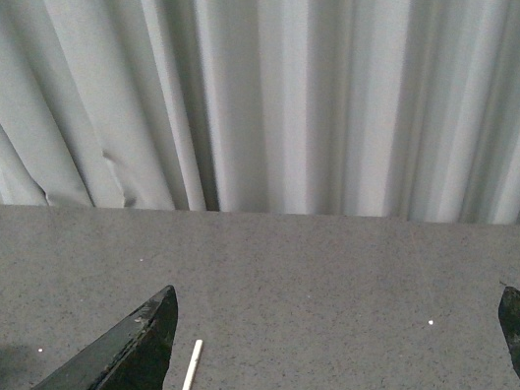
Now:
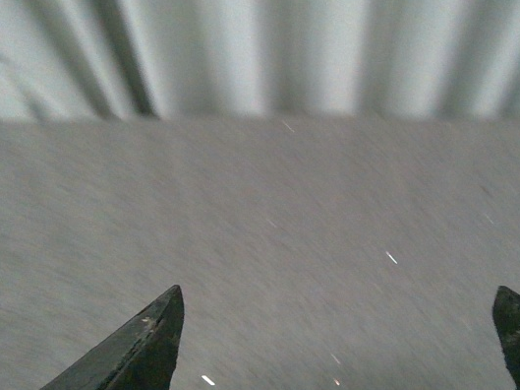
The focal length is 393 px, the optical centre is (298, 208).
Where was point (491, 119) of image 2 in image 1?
[508, 226]
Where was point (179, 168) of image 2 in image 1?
[236, 252]
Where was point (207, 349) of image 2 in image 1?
out of view
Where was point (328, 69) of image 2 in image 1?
[363, 180]
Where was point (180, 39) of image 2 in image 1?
[247, 154]
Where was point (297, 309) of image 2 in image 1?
[327, 366]
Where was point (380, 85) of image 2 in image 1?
[408, 194]
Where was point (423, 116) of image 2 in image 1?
[445, 222]
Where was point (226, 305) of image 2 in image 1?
[266, 359]
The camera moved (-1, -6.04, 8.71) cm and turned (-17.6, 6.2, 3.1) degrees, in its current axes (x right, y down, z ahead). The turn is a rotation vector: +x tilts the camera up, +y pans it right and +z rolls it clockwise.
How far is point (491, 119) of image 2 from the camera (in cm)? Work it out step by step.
Same point in image 1: (508, 226)
Lens distortion: small
With the camera's turn undone = (508, 226) rotated by (17.6, -6.2, -3.1) degrees = (460, 95)
Shift in x = 460 - 491 = -31 px
Pixels from centre = 460 - 298 = 162 px
Depth = (focal length * move right - pixels from centre * move ahead) / shift = (393 * (-1) - 162 * 8.71) / (-31) = (-393 - 1411.02) / (-31) = -1804.02 / (-31) = 58.2 cm
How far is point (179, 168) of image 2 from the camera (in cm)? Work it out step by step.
Same point in image 1: (236, 252)
Lens distortion: small
With the camera's turn undone = (236, 252) rotated by (17.6, -6.2, -3.1) degrees = (189, 134)
Shift in y = 134 - 168 = -34 px
Pixels from centre = 134 - 208 = -74 px
Depth = (focal length * move down - pixels from centre * move ahead) / shift = (393 * (-6.04) - (-74) * 8.71) / (-34) = (-2373.72 - (-644.54)) / (-34) = -1729.18 / (-34) = 50.9 cm
